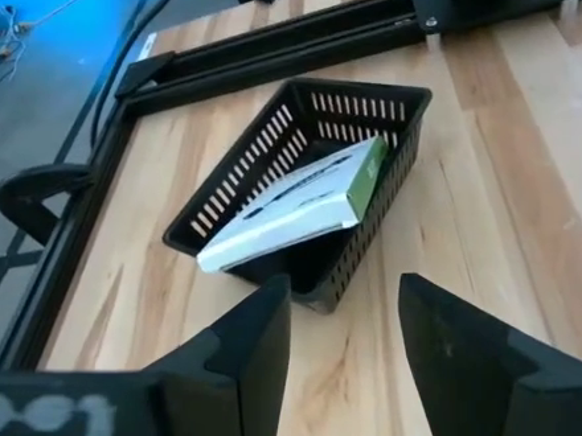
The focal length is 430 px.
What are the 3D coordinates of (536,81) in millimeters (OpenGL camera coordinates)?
(176, 98, -298)

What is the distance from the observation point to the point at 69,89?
2.613m

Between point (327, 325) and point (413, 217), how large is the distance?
0.283ft

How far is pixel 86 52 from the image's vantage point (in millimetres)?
2873

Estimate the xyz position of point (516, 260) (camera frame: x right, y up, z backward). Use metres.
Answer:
(0.122, -0.023, -0.226)

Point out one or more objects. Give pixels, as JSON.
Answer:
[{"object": "black basket", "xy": [393, 123]}]

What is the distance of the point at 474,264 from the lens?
0.764 feet

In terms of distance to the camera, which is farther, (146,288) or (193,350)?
(146,288)

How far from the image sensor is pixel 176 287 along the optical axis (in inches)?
11.85

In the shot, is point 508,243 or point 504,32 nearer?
point 508,243

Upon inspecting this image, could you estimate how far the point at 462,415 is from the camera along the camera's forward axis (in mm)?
72

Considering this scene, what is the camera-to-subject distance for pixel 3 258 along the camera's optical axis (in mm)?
1847

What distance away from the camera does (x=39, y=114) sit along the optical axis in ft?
8.387

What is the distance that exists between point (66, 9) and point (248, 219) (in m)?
4.153

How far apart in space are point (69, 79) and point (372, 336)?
2981mm

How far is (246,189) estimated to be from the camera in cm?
29.2

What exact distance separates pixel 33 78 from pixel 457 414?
3.452 m

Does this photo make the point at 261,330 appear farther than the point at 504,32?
No
